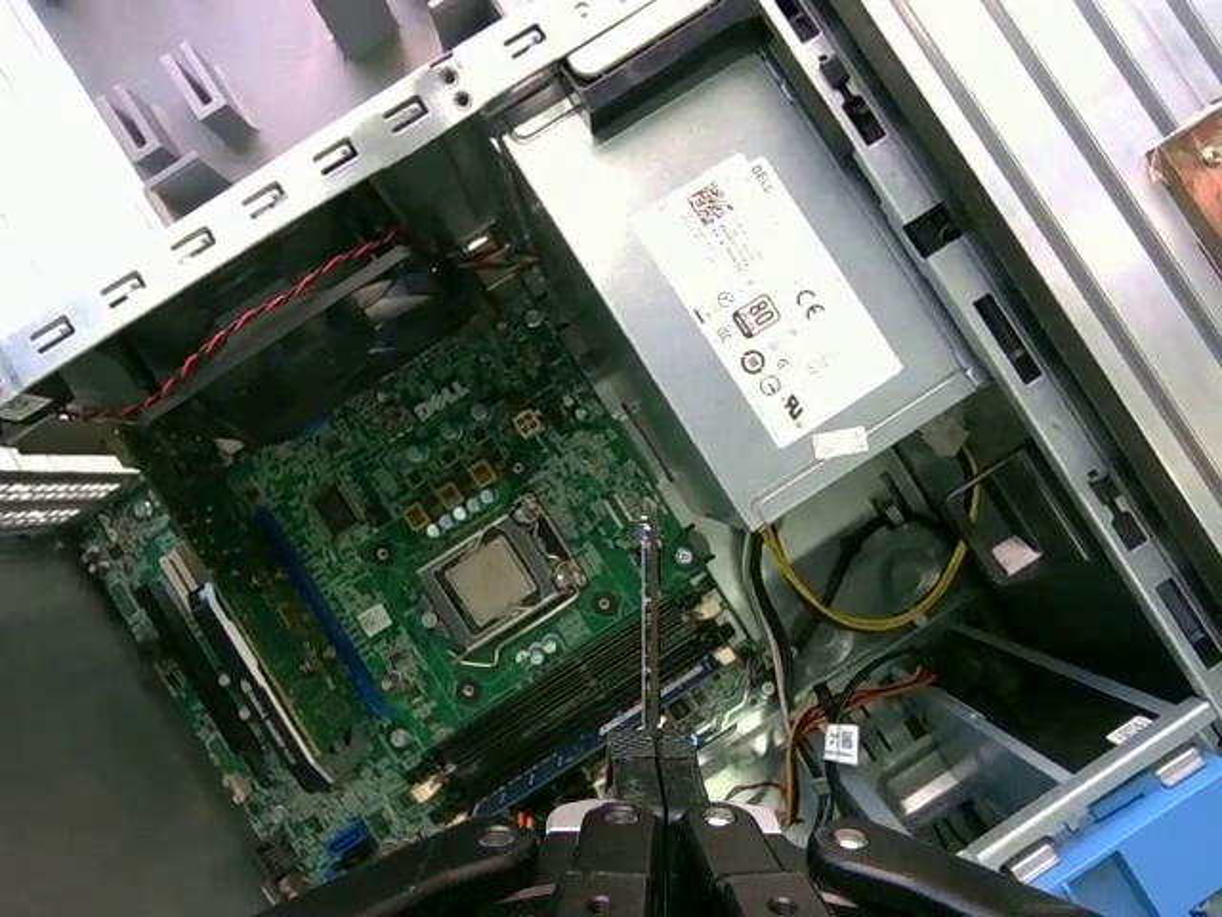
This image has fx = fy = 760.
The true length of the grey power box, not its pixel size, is 11.6 cm.
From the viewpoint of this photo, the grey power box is 21.4 cm away.
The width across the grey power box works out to 7.9 cm.
